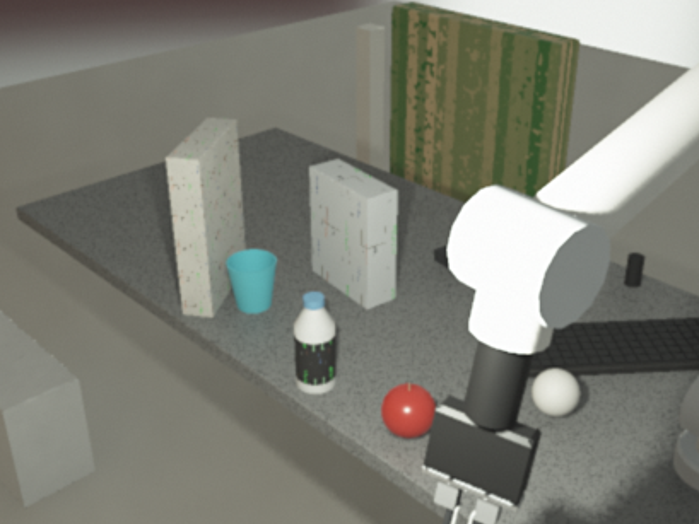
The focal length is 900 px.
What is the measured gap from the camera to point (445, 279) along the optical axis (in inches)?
64.02

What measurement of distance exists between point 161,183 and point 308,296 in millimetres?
835

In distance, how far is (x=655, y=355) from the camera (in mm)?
1380

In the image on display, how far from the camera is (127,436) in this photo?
99.99 inches

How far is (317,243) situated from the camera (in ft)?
5.287

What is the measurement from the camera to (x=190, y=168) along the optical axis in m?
1.389

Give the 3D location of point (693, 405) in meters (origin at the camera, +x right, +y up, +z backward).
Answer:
(0.431, -0.180, -1.126)

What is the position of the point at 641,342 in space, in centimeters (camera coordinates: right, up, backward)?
(46.0, -12.6, -141.3)

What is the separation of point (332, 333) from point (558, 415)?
0.338m

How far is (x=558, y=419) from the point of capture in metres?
1.275

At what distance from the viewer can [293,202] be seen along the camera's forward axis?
6.293 ft

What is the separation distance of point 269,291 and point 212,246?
0.399 feet

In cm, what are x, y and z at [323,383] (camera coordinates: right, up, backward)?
(-3.8, -17.8, -132.5)

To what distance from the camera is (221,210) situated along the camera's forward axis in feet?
4.943

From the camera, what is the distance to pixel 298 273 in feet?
5.400
